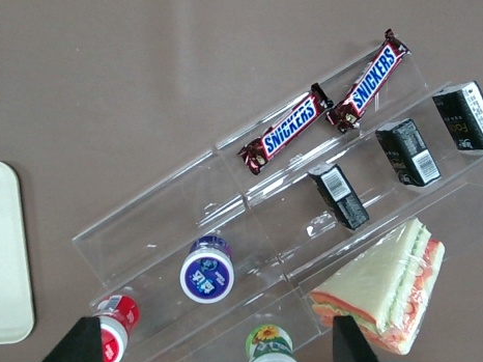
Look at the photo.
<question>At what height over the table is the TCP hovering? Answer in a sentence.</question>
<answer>The fingertips are 0.420 metres off the table.</answer>
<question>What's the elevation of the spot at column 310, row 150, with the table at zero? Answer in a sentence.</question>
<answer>The spot at column 310, row 150 is 0.000 metres above the table.</answer>
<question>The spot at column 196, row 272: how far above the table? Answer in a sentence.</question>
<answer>The spot at column 196, row 272 is 0.168 metres above the table.</answer>
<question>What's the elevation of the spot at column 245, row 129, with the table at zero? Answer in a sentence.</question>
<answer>The spot at column 245, row 129 is 0.000 metres above the table.</answer>
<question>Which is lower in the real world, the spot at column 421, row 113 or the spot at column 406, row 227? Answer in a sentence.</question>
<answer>The one that's lower is the spot at column 421, row 113.</answer>
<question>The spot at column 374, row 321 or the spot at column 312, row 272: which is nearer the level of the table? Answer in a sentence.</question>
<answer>The one that's lower is the spot at column 312, row 272.</answer>
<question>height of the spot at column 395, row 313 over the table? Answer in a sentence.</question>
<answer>Relative to the table, the height of the spot at column 395, row 313 is 0.245 metres.</answer>
